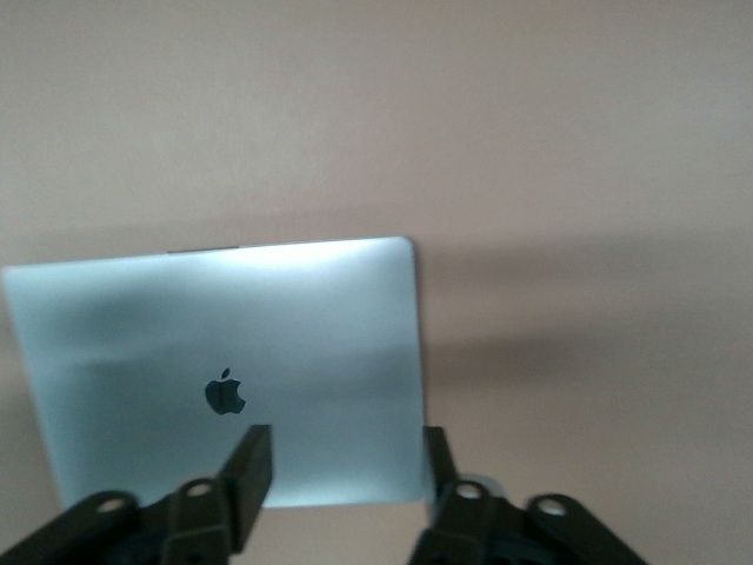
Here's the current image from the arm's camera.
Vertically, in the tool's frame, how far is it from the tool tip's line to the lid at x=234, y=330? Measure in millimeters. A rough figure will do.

That's 5 millimeters up, gripper frame.

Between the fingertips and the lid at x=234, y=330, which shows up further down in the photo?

In the photo, the fingertips appear further down.

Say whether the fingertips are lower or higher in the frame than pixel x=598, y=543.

In the frame, the fingertips appear higher than pixel x=598, y=543.

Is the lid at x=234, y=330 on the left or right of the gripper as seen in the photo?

Going by the photo, left.

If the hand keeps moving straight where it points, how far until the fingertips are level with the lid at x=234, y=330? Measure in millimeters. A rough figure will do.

That'd be 180 millimeters.

